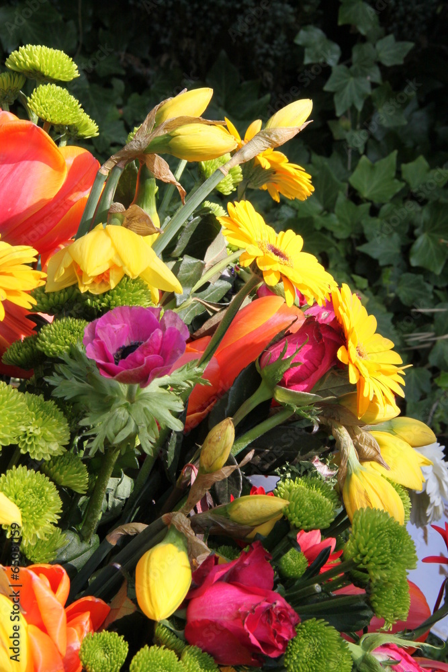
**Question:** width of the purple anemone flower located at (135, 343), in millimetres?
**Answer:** 48 mm

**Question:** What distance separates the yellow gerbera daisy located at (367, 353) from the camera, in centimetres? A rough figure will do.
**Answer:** 55 cm

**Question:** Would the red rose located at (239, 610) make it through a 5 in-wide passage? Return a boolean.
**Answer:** true

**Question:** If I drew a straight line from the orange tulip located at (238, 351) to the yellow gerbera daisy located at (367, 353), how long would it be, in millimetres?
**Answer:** 74 mm

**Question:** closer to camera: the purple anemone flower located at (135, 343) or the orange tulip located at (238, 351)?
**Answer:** the purple anemone flower

